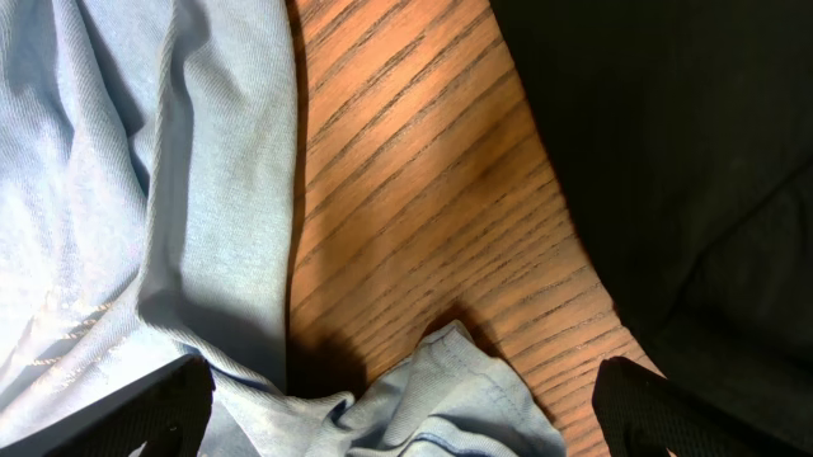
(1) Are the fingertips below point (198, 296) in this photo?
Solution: yes
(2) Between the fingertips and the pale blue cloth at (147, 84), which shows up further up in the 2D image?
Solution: the pale blue cloth at (147, 84)
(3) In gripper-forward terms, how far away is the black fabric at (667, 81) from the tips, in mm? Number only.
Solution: 63
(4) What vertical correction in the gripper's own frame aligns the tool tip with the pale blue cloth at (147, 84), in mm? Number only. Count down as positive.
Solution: -57
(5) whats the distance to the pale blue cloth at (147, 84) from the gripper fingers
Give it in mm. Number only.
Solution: 138
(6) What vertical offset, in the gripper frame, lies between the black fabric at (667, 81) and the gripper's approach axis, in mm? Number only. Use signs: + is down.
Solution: -59
